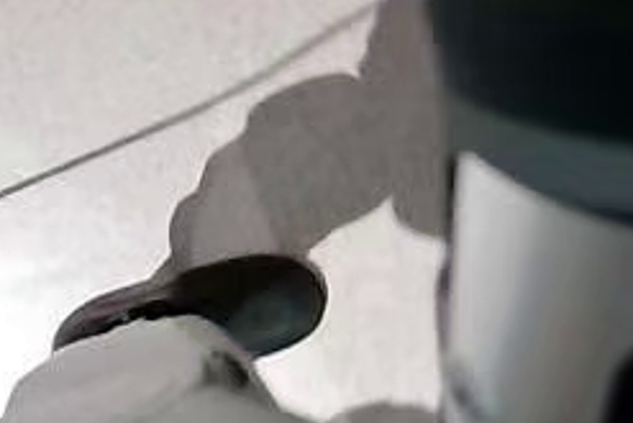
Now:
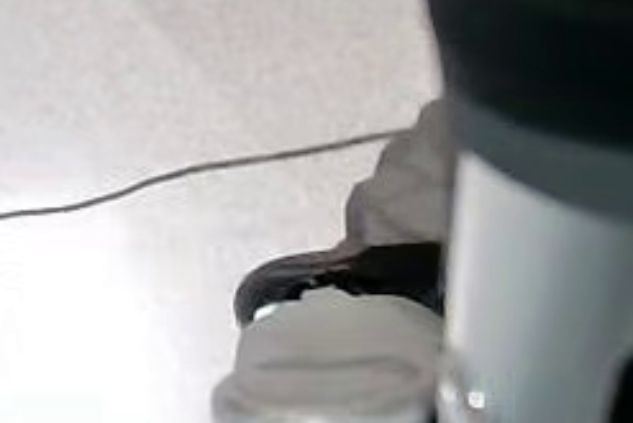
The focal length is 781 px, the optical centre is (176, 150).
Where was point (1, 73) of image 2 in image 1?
out of view
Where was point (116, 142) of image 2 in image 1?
out of view
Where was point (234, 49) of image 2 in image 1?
[27, 89]
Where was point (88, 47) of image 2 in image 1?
out of view
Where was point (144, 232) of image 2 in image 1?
out of view
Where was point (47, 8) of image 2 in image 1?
out of view
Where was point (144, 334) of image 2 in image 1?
out of view
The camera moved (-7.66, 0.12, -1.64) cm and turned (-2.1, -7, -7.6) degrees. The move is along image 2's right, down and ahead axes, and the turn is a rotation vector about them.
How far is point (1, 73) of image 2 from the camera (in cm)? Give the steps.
In image 1: out of view, so can't triangulate
Estimated depth ≈ 62.9 cm
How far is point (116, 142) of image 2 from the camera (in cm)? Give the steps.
In image 1: out of view, so can't triangulate
Estimated depth ≈ 60.9 cm
